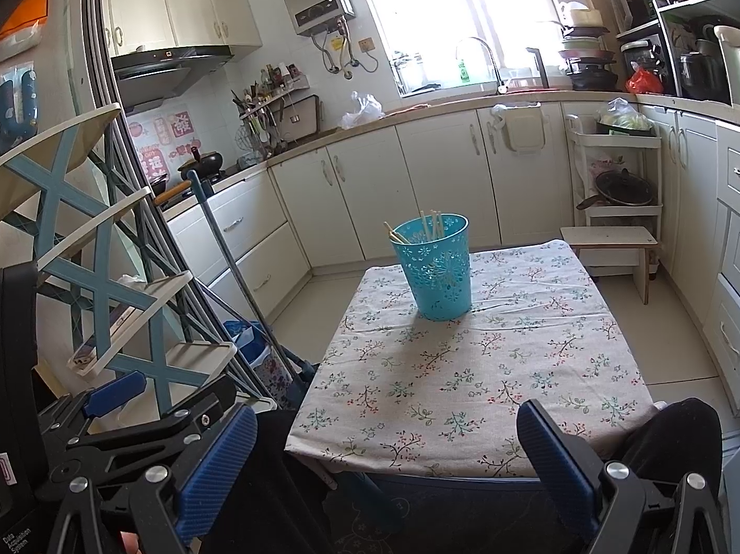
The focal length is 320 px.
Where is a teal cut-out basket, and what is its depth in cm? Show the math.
Position in the image: (435, 267)
Opposite edges: (403, 269), (469, 266)
Size in pixels = √((469 - 403)² + (269 - 266)²) = 66 px
Actual size ≈ 11.1 cm
Depth = focal length · actual size / size in pixels = 320 · 11.1 / 66 = 53.8 cm
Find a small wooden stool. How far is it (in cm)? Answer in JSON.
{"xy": [638, 239], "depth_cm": 88.9}
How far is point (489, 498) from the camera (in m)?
0.660
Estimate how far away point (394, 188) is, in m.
1.477
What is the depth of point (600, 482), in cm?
6.4
